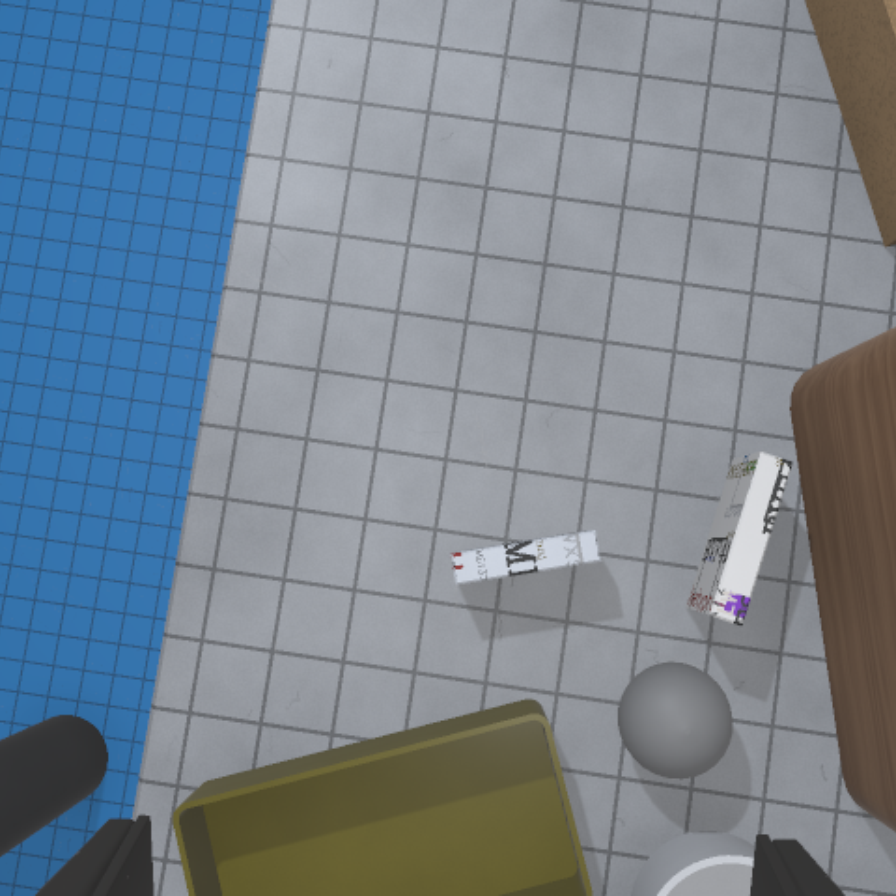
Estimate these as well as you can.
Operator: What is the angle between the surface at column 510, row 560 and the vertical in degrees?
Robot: 90
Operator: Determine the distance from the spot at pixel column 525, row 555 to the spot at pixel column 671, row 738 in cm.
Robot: 7.6
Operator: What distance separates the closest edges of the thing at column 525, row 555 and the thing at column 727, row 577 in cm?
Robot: 3.8
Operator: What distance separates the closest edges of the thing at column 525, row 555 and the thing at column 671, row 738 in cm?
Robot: 4.1
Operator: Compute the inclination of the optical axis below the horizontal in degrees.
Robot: 85
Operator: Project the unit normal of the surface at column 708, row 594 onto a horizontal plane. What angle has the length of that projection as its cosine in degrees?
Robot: 1
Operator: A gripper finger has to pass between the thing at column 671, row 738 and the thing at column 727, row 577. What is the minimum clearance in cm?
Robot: 1.8
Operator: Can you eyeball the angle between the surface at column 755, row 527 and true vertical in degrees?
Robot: 90
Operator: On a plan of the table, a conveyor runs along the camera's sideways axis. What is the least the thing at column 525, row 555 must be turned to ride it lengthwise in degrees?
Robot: 9
